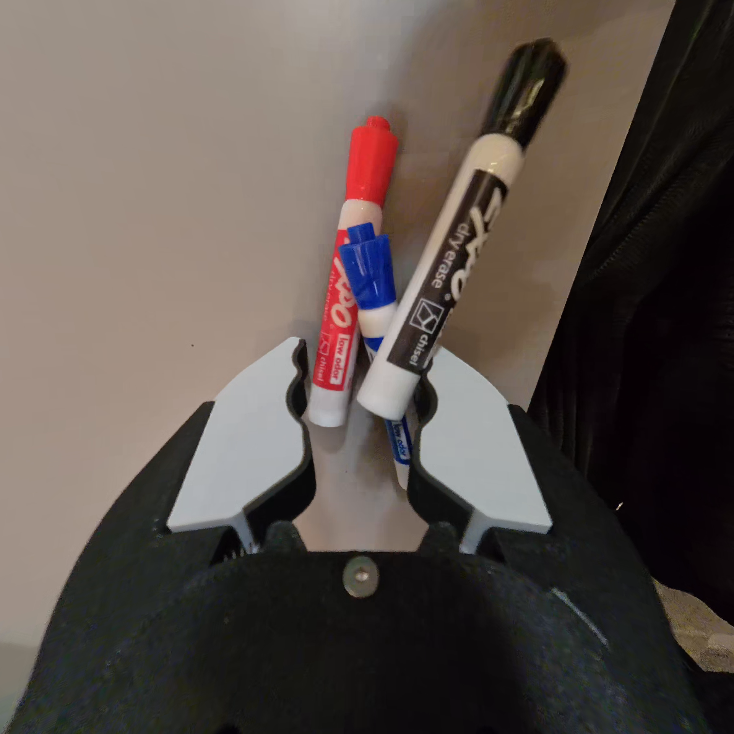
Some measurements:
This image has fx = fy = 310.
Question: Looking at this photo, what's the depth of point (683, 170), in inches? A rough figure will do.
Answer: approx. 7 in

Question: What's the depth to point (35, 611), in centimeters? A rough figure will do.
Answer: approx. 18 cm

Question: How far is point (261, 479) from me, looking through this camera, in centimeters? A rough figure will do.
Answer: approx. 7 cm

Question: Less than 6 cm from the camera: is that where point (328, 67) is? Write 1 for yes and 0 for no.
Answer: 0

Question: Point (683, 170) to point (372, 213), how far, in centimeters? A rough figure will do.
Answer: approx. 21 cm

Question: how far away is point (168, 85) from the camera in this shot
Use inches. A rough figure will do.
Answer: approx. 5 in

